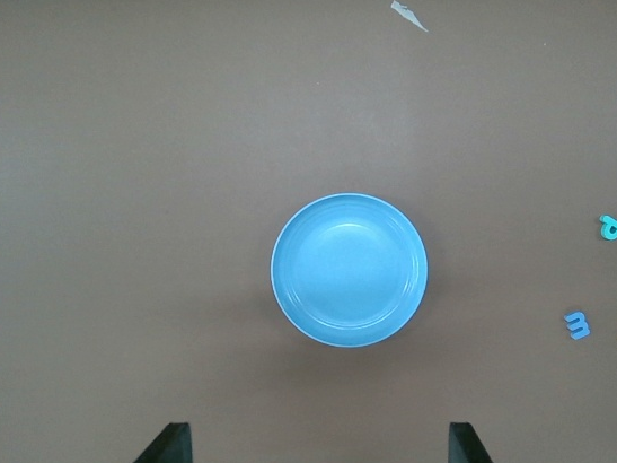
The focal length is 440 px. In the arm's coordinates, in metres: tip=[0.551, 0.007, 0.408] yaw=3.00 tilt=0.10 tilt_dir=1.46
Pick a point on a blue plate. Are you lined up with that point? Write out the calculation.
Blue plate: pixel (349, 268)
Where the gripper would land: (339, 257)
Gap right in the image ≈ 0.012 m
Gap up in the image ≈ -0.014 m
Image right, in the arm's axes = (cos(yaw), sin(yaw)) = (cos(3.00), sin(3.00)) = (-0.990, 0.141)
Image up, in the arm's axes = (-sin(yaw), cos(yaw)) = (-0.141, -0.990)
Move = gap right · image right + gap up · image up = 0.012 · (-0.990, 0.141) + (-0.014) · (-0.141, -0.990) = (-0.010, 0.016) m
Target = tip + move = (0.551, 0.007) + (-0.010, 0.016) = (0.541, 0.023) m
Length of the move = √((-0.010)² + 0.016²) = 0.019 m
Lined up (within 0.02 m)? 0.019 < 0.02, so yes
